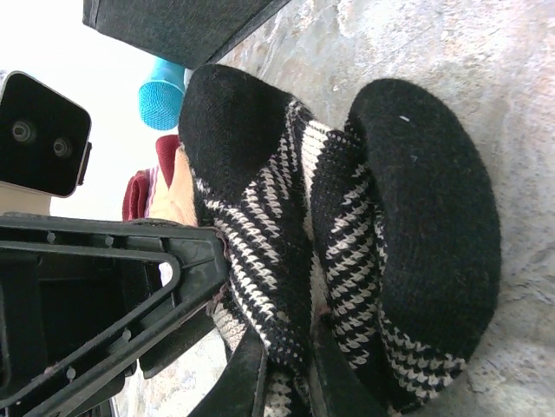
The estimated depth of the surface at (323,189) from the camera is 3 inches.
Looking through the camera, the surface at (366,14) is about 6 inches away.
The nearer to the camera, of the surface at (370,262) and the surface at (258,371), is the surface at (258,371).
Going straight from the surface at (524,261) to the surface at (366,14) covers 5 inches.
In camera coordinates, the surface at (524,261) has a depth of 3 inches.
